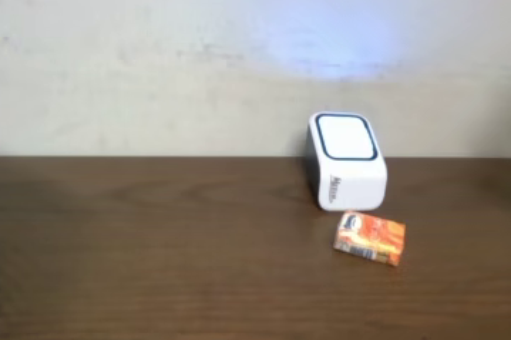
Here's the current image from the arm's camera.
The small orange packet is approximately 7.8 centimeters in width.
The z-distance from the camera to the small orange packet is 53.3 centimeters.
